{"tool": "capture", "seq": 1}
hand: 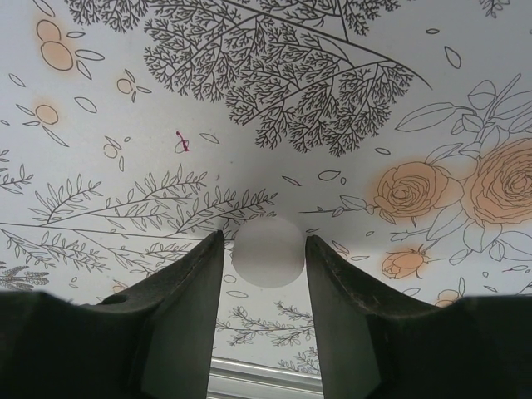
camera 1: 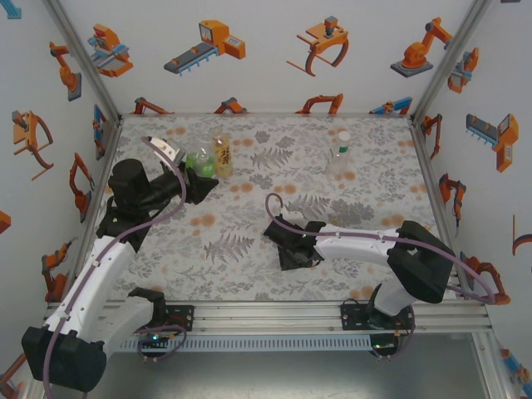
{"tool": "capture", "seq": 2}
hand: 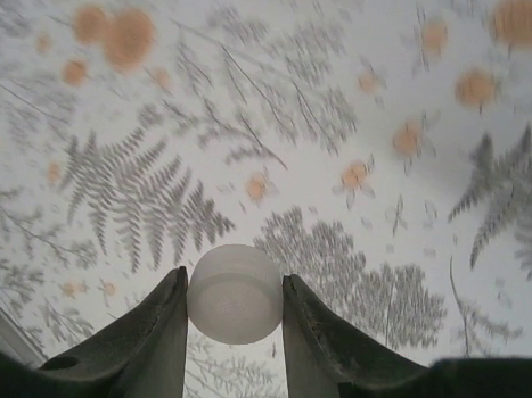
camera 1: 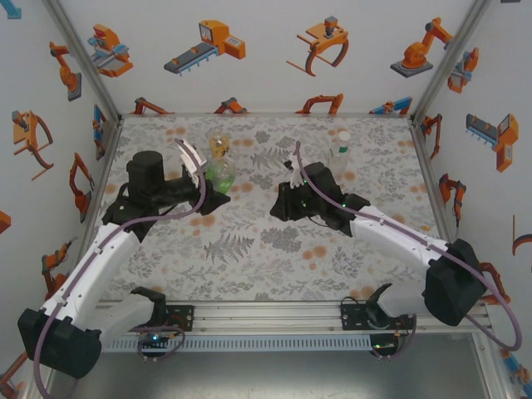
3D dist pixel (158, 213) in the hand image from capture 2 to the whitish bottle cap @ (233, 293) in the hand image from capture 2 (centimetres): 19.5
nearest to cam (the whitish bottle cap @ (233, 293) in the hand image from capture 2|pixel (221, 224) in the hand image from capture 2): whitish bottle cap @ (233, 293) in the hand image from capture 2
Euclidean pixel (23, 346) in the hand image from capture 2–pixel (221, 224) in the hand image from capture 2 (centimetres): 22.0
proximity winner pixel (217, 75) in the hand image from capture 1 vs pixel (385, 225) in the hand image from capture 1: pixel (217, 75) in the hand image from capture 1
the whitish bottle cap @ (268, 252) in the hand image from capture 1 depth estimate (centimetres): 14.1
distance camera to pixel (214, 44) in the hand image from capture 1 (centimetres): 10.9
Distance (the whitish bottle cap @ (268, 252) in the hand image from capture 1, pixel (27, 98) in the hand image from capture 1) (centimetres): 11.2
